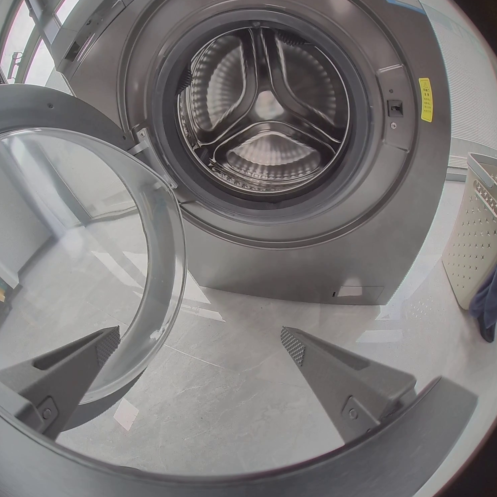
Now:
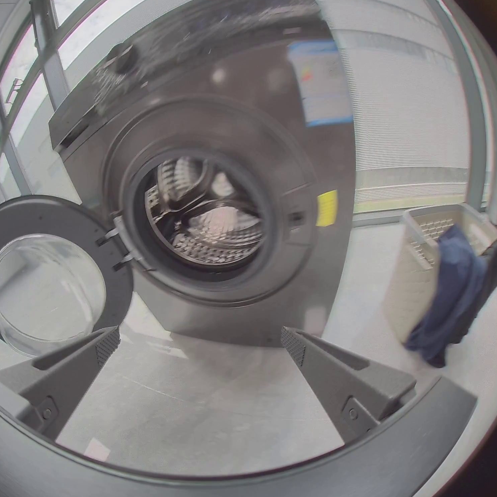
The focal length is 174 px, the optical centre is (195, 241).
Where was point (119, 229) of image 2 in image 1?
[145, 145]
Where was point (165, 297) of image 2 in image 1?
[206, 240]
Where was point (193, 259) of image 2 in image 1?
[242, 189]
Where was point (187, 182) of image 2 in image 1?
[222, 105]
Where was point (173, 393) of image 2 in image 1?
[214, 360]
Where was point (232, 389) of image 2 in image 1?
[285, 355]
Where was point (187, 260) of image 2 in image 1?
[234, 190]
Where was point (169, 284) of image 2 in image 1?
[212, 222]
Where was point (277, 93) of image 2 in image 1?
out of view
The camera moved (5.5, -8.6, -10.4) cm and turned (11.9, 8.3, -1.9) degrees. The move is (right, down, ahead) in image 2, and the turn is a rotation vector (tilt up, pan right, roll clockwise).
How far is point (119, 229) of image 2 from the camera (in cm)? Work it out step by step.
Match in image 1: (145, 145)
Lens distortion: too large to triangulate
Estimated depth ≈ 41.9 cm
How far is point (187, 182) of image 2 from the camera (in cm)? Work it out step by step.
Match in image 1: (222, 105)
Lens distortion: too large to triangulate
Estimated depth ≈ 60.7 cm
